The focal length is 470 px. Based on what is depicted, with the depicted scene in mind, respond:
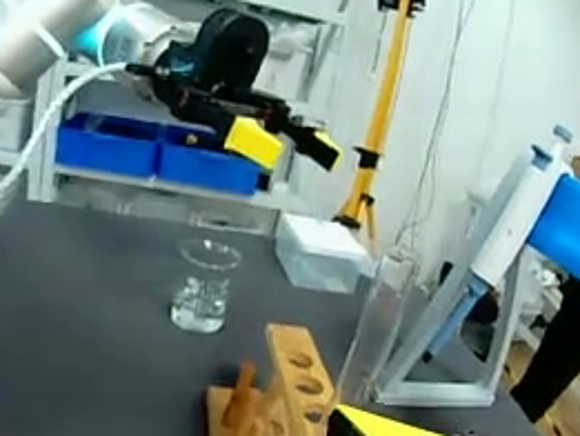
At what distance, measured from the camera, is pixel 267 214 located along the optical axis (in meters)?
2.492

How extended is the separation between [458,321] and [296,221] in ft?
1.245

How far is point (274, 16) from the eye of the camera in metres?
2.000

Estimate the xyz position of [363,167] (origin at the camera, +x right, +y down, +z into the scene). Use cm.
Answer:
(31.0, -20.6, 193.9)

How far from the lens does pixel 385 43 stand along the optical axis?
7.979 ft

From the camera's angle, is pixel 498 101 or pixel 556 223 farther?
pixel 498 101

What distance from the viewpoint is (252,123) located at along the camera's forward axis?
13.67 inches

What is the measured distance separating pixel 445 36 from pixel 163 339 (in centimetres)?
262.0

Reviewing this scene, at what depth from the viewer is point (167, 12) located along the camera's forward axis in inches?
80.91

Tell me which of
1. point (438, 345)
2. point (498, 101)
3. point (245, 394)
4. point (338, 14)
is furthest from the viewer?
point (498, 101)

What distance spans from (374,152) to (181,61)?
1.615 meters

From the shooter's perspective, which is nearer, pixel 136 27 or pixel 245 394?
pixel 245 394

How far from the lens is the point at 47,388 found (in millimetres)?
330

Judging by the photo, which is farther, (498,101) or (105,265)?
(498,101)

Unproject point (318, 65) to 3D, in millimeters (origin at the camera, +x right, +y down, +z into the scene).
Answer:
(171, -752, 2269)

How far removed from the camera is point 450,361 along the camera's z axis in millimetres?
571

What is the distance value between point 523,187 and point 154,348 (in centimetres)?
36.9

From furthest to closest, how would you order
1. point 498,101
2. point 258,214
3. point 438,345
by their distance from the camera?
1. point 498,101
2. point 258,214
3. point 438,345

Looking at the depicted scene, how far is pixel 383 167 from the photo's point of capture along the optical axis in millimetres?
2661

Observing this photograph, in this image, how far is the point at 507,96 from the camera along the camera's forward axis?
274.3 cm

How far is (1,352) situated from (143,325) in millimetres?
155

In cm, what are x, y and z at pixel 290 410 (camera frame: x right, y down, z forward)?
(0.4, 11.8, 27.6)

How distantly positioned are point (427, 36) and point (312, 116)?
1.067 meters
